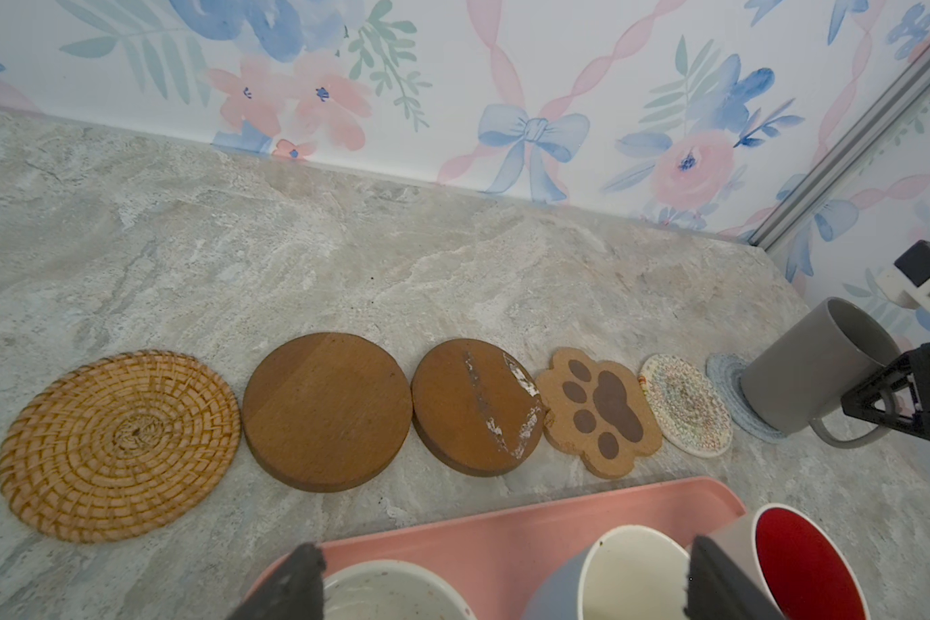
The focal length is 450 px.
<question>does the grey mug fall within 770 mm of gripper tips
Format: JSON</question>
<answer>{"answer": true}</answer>
